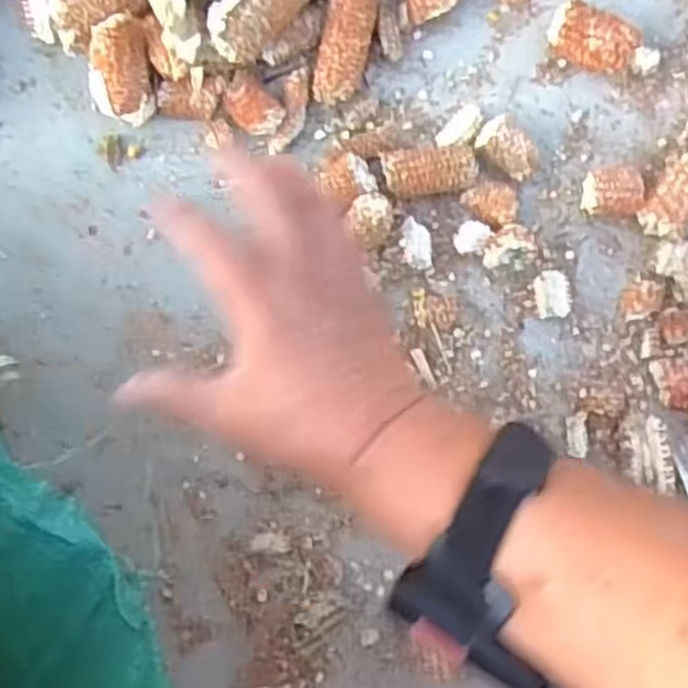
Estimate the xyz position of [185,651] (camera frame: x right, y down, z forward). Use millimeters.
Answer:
(-96, 185, 492)

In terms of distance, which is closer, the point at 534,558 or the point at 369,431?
the point at 534,558

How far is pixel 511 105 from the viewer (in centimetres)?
50.3

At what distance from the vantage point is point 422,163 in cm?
47.6

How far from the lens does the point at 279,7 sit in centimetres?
45.5

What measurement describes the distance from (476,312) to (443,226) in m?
0.057

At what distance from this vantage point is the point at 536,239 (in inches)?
19.60

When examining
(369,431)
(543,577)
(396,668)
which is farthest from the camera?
(396,668)

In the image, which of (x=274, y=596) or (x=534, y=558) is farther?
(x=274, y=596)

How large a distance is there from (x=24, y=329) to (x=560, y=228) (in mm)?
341

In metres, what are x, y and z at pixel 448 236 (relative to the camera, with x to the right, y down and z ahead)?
(0.064, -0.067, 0.499)

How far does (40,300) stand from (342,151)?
0.697 feet

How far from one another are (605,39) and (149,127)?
0.932ft

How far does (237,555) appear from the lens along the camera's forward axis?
498mm

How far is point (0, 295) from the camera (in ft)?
1.667

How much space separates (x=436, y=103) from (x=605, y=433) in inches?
8.94

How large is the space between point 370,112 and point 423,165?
0.172ft

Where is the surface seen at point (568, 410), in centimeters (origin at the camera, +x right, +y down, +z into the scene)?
(13.5, 4.0, 49.3)

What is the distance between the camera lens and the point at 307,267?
341 mm

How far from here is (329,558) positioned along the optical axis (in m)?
0.491

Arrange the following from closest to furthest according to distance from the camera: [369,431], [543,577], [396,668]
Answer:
1. [543,577]
2. [369,431]
3. [396,668]

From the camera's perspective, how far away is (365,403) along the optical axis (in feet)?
1.061
